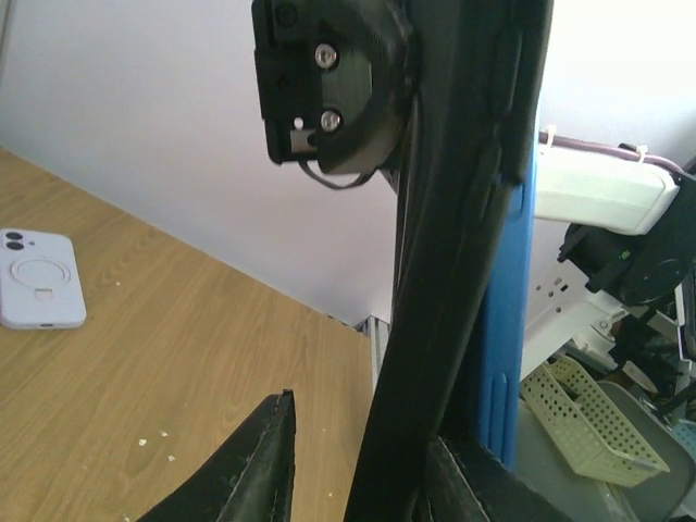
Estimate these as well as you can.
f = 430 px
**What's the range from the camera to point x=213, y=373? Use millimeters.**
520mm.

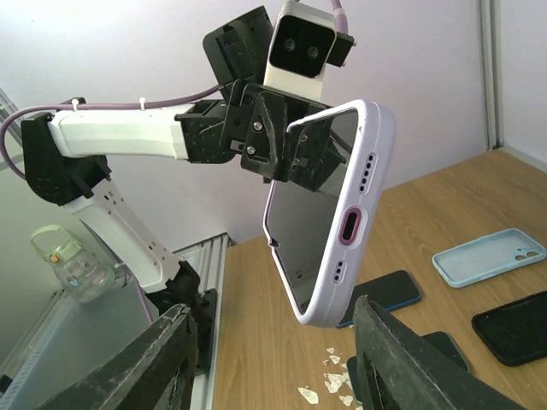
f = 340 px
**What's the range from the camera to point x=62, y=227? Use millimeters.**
856mm.

